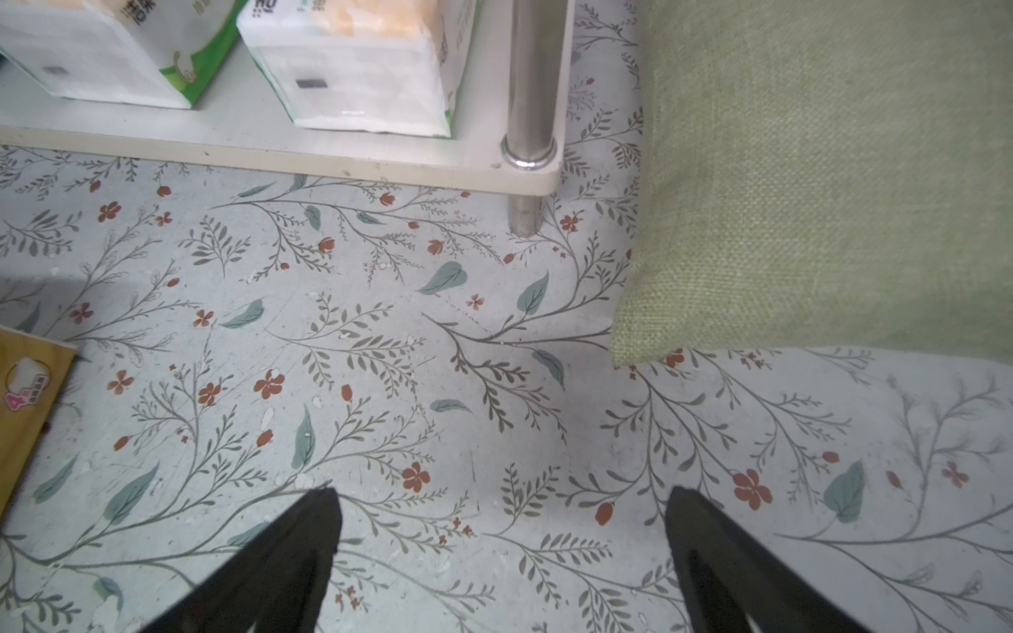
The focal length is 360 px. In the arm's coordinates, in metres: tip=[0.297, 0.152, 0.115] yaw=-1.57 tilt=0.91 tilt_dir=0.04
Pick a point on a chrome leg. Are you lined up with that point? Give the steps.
Chrome leg: at (522, 205)
Spot straight below the gripper: (512, 504)
Offset right in the image ~ 0.007 m
Offset up in the image ~ 0.161 m
Image right, in the arm's axes = (cos(yaw), sin(yaw)) = (cos(-1.57), sin(-1.57)) = (0.001, -1.000)
Image up, in the arm's axes = (-sin(yaw), cos(yaw)) = (1.000, 0.001)
Move = offset right * image right + offset up * image up = 0.007 * (0.001, -1.000) + 0.161 * (1.000, 0.001) = (0.161, -0.007) m
Target = tip + move = (0.297, 0.152) + (0.161, -0.007) = (0.458, 0.145) m
Length of the move = sqrt(0.161**2 + (-0.007)**2) = 0.161 m
Lined up (within 0.02 m)? 0.161 >= 0.02, so no
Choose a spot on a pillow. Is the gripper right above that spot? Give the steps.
Pillow: at (828, 185)
Spot straight below the gripper: (512, 504)
Offset right in the image ~ 0.120 m
Offset up in the image ~ 0.102 m
Image right, in the arm's axes = (cos(yaw), sin(yaw)) = (cos(-1.57), sin(-1.57)) = (0.001, -1.000)
Image up, in the arm's axes = (-sin(yaw), cos(yaw)) = (1.000, 0.001)
Move = offset right * image right + offset up * image up = 0.120 * (0.001, -1.000) + 0.102 * (1.000, 0.001) = (0.102, -0.120) m
Target = tip + move = (0.297, 0.152) + (0.102, -0.120) = (0.399, 0.032) m
Length of the move = sqrt(0.102**2 + (-0.120)**2) = 0.157 m
Lined up (within 0.02 m)? 0.157 >= 0.02, so no
